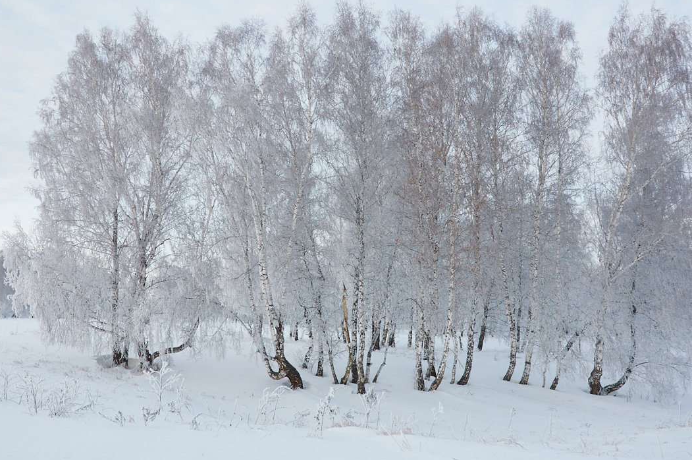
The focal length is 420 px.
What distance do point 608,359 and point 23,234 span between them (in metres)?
17.9

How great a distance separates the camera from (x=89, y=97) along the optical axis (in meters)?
12.5

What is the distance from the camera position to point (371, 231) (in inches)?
495

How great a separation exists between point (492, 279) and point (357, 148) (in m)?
6.69

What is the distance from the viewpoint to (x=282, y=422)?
716 centimetres

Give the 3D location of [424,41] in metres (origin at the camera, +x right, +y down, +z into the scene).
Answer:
(2.38, -5.69, 12.63)

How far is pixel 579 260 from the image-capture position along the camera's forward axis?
14914 millimetres

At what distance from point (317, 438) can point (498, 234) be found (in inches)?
437

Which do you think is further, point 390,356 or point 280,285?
point 390,356

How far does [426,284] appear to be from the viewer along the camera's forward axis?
13068 mm

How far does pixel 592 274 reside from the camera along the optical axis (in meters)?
13.4

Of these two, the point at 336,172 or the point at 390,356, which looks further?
the point at 390,356

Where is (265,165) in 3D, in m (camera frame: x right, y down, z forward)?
(-2.34, -1.86, 12.16)

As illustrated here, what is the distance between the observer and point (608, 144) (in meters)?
13.2

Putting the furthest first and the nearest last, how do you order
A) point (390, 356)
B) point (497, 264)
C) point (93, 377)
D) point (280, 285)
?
point (390, 356), point (497, 264), point (280, 285), point (93, 377)

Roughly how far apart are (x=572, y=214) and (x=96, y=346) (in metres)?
15.9

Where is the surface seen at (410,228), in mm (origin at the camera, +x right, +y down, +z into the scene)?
(1864, -45, 11940)

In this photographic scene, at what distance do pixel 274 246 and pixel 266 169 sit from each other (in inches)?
89.5

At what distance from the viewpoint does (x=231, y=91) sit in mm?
11430

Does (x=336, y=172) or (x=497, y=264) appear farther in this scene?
(x=497, y=264)

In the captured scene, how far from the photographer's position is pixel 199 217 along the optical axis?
1260cm

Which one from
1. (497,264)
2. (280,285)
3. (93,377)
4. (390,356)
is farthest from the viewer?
(390,356)

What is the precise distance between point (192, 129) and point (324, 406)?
8872 mm
